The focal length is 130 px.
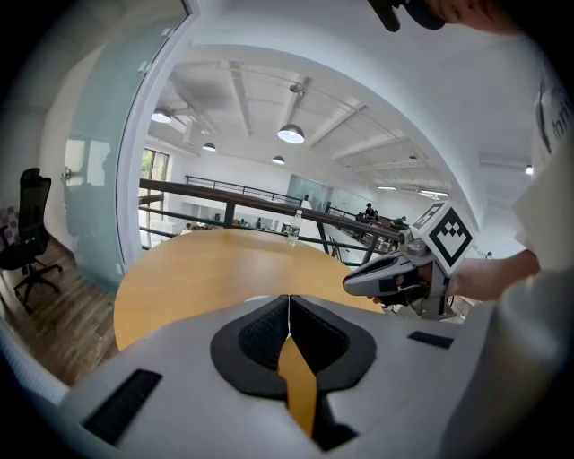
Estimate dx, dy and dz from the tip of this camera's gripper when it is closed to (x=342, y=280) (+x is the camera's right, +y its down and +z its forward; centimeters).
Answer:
(25.2, 19.9, 48.4)

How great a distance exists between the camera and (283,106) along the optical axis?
3396 mm

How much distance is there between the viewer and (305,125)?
447.4cm

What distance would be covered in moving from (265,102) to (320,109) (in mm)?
1716

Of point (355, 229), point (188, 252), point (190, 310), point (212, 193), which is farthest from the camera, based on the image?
point (355, 229)

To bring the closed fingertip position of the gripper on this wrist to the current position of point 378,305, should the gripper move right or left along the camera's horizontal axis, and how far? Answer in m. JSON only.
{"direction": "right", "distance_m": 0.361}

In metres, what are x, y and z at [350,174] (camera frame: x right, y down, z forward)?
(3.450, -2.924, 6.784)

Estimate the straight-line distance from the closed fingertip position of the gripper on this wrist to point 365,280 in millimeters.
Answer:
123

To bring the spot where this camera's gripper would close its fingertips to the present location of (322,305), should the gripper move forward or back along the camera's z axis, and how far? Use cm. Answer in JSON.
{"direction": "back", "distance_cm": 2.4}

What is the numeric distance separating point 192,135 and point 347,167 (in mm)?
7141

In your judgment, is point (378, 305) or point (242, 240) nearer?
point (378, 305)

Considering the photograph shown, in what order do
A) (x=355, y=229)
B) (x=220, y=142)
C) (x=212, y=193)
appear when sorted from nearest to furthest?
(x=212, y=193) → (x=355, y=229) → (x=220, y=142)

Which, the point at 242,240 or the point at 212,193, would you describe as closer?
the point at 242,240

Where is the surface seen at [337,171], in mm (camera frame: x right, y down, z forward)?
(2675, -2980, 6684)

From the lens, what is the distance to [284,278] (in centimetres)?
51.8

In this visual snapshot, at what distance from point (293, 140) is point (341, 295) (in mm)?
2895

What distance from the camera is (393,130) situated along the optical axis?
2.741 meters

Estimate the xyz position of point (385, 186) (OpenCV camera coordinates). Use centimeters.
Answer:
(545.2, -226.1, 643.6)

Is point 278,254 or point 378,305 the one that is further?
point 278,254

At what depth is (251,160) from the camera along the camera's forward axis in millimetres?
6059

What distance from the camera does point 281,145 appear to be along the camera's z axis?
6041 mm

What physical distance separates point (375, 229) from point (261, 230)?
107.1 centimetres

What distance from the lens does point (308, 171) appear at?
256.76 inches

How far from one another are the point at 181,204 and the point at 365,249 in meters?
7.594

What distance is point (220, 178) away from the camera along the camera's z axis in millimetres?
6022

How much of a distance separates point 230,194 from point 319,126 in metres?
5.174

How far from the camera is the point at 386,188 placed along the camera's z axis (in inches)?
261.65
